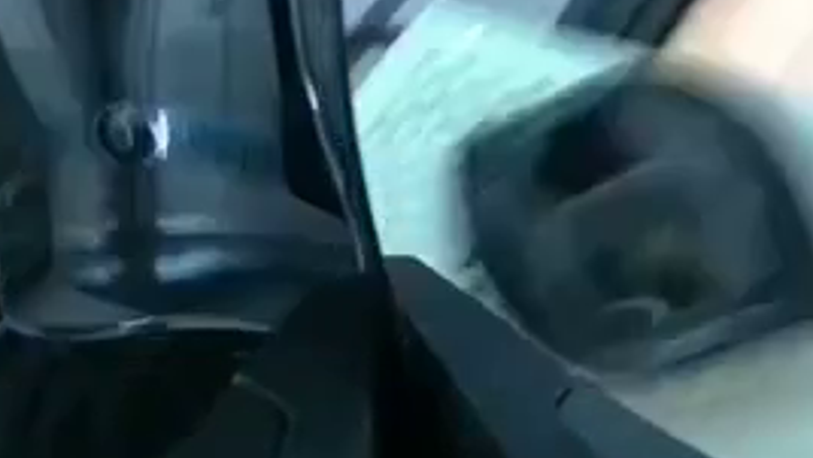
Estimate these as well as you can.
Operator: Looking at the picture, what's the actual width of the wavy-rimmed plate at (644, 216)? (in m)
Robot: ~0.075 m
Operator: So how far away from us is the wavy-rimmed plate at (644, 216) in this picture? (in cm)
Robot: ~24.4 cm
